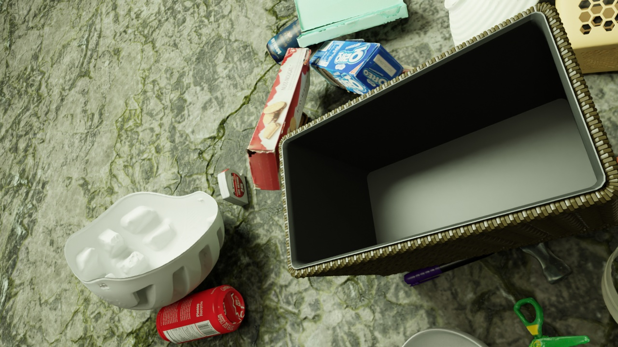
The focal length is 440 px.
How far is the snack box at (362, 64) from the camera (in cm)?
68.9
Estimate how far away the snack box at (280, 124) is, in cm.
66.7
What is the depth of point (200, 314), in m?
0.70
